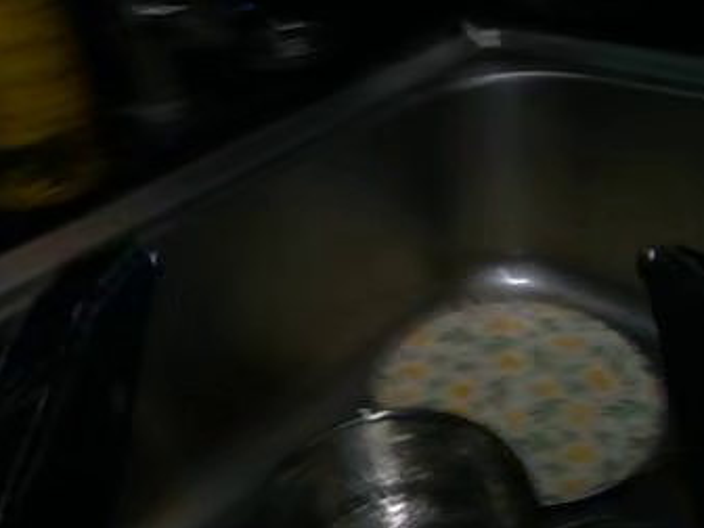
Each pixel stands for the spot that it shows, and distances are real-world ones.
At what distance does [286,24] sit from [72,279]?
0.53 m

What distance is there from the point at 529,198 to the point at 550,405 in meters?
0.14

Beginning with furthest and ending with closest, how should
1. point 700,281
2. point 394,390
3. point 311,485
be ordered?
point 394,390 → point 311,485 → point 700,281

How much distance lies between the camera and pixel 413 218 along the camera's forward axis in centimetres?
60.7

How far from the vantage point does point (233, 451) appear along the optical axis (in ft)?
1.77

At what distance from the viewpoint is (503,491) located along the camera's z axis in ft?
1.55

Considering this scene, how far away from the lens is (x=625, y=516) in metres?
0.49

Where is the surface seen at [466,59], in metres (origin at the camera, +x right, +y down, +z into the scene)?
(0.084, -0.151, 0.616)

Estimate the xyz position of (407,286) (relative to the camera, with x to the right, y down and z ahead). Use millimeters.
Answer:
(40, 15, 626)

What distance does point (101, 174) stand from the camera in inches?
19.07

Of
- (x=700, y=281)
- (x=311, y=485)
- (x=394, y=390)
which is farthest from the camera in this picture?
(x=394, y=390)

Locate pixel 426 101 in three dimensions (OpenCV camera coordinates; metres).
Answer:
(0.051, -0.112, 0.580)

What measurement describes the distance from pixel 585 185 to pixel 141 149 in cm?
30.3

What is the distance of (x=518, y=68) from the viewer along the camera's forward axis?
0.59 metres

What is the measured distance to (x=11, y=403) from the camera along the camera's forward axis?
7.6cm

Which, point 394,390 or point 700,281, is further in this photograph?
point 394,390

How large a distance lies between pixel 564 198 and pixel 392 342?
0.525 ft

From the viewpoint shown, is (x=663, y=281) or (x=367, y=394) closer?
(x=663, y=281)

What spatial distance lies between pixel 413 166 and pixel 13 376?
0.52 m

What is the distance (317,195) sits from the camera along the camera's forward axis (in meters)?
0.54

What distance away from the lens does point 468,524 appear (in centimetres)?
46.8

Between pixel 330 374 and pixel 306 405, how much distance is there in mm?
29

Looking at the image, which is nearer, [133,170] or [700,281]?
[700,281]
